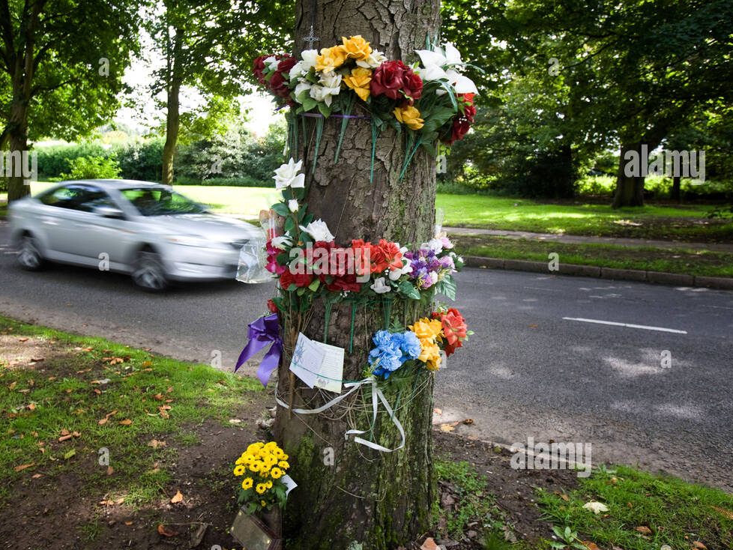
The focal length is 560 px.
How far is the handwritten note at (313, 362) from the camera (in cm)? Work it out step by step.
Edges: (291, 359), (343, 373)
Physical span ≈ 25.3 cm
Span in pixels = √((343 - 291)² + (373 - 359)²) = 54 px
Depth = focal length × physical span / span in pixels = 560 × 25.3 / 54 = 262.4 cm
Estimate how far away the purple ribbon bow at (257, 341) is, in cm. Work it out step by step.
Edges: (277, 314), (256, 377)
Physical span ≈ 35.3 cm
Span in pixels = √((277 - 256)² + (377 - 314)²) = 66 px
Depth = focal length × physical span / span in pixels = 560 × 35.3 / 66 = 299.5 cm
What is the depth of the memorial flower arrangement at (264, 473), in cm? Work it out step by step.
Edges: (259, 442), (259, 513)
Physical span ≈ 33.2 cm
Span in pixels = 513 - 442 = 71 px
Depth = focal length × physical span / span in pixels = 560 × 33.2 / 71 = 261.9 cm
